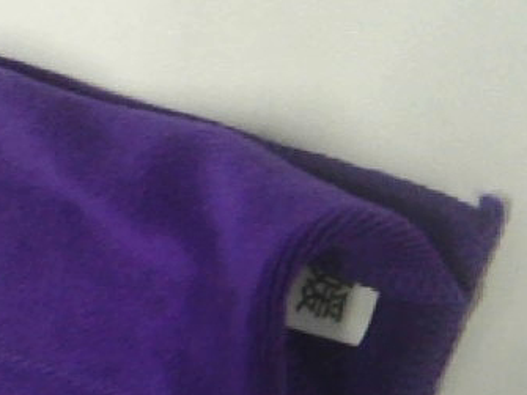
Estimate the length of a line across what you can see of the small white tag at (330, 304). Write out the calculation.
Real span ≈ 1.3 cm
Opposite edges: (319, 336), (339, 279)
Apparent span = √((339 − 319)² + (336 − 279)²) = 60 px
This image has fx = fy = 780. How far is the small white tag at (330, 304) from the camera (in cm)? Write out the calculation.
Distance from the camera = focal length × real span ÷ apparent span = 780 × 1.3 ÷ 60 = 16.9 cm
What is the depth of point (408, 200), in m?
0.162
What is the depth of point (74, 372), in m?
0.187
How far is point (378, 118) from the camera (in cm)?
16.2
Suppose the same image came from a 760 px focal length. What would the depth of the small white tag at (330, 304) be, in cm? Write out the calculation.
Distance from the camera = focal length × real span ÷ apparent span = 760 × 1.3 ÷ 60 = 16.5 cm
